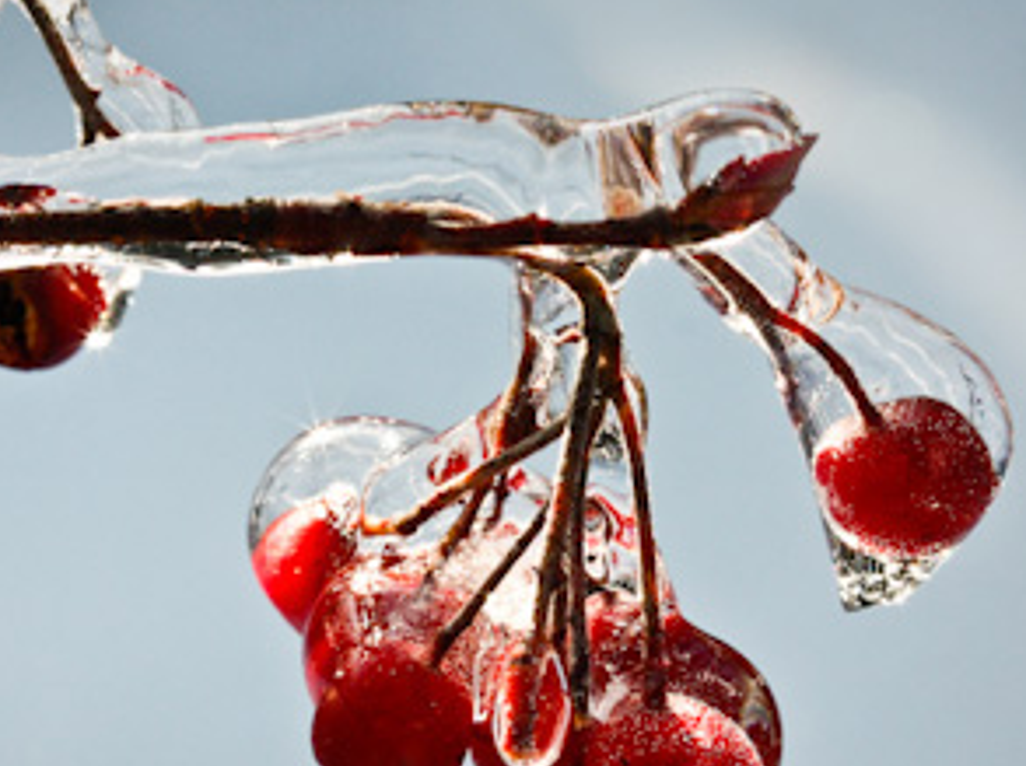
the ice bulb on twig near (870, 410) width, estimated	1.0 centimetres.
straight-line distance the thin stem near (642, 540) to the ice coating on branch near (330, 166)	3.1 centimetres.
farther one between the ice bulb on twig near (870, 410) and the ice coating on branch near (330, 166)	The ice bulb on twig.
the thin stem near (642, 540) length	1.7 centimetres.
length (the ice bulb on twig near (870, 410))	1.9 centimetres.
